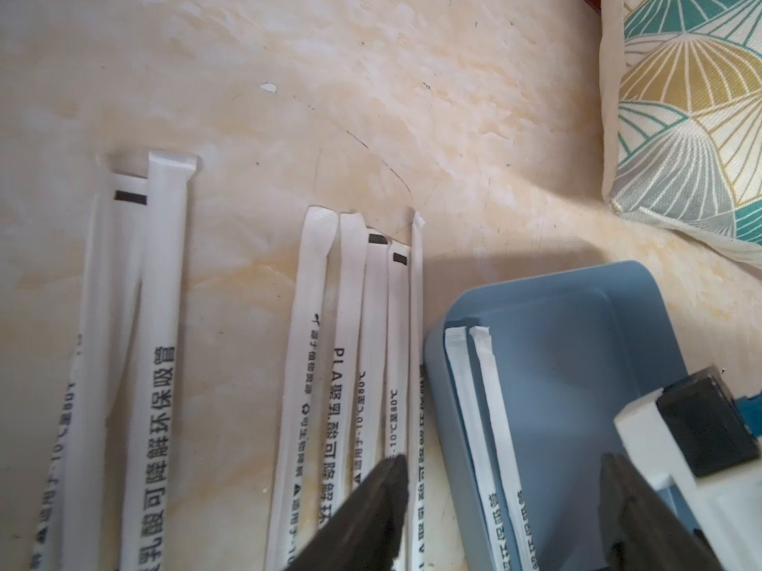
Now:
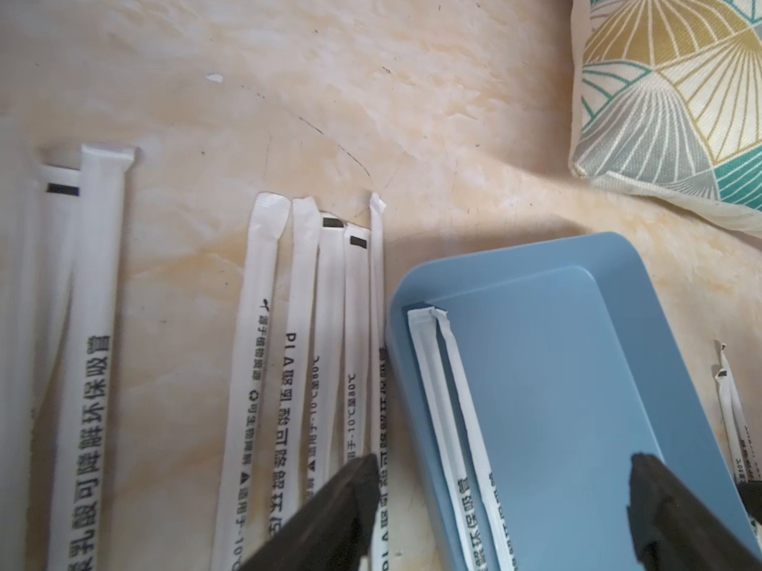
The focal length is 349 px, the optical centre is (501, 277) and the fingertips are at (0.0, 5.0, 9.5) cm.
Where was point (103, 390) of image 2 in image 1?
[169, 400]
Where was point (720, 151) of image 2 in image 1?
[743, 195]
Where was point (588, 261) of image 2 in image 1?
[610, 287]
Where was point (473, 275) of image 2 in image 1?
[509, 297]
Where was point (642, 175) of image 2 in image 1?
[670, 212]
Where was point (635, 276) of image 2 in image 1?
[652, 304]
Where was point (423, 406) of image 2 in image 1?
[459, 423]
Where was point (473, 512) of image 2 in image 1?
[503, 526]
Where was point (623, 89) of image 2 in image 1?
[661, 132]
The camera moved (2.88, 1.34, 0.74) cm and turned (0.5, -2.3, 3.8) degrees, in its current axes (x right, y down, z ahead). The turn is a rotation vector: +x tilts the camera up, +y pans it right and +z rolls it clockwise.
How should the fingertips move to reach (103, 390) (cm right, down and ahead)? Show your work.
In image 1: (169, 400)
Lens distortion: small
Corrected for the turn = (169, 400) rotated by (-0.5, 2.3, -3.8) degrees = (202, 420)
Shift in x = 202 − 103 = 99 px
Pixels from centre = 202 − 501 = -299 px
Depth = (focal length × move right − pixels from centre × move ahead) ÷ shift = (349 × 2.88 − (-299) × 0.74) ÷ 99 = (1005.12 − (-221.26)) ÷ 99 = 1226.38 ÷ 99 = 12.4 cm
Right of the camera ≈ -14.2 cm
Down from the camera ≈ 3.8 cm
From the fingertips = (right, down, depth) − fingertips = (-14.2, 3.8, 12.4) − (0.0, 5.0, 9.5) = (-14.2, -1.2, 2.9) cm
Would closing now pinch that exact spot? no
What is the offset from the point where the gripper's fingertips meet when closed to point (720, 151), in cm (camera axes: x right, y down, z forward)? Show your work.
In image 1: (743, 195)
Lens distortion: small
Corrected for the turn = (743, 195) rotated by (-0.5, 2.3, -3.8) degrees = (758, 179)
Shift in x = 758 − 720 = 38 px
Pixels from centre = 758 − 501 = 257 px
Depth = (focal length × move right − pixels from centre × move ahead) ÷ shift = (349 × 2.88 − 257 × 0.74) ÷ 38 = (1005.12 − 190.18) ÷ 38 = 814.94 ÷ 38 = 21.4 cm
Right of the camera ≈ 13.5 cm
Down from the camera ≈ -7.2 cm
From the fingertips = (right, down, depth) − fingertips = (13.5, -7.2, 21.4) − (0.0, 5.0, 9.5) = (13.5, -12.2, 11.9) cm
Would closing now pinch that exact spot? no
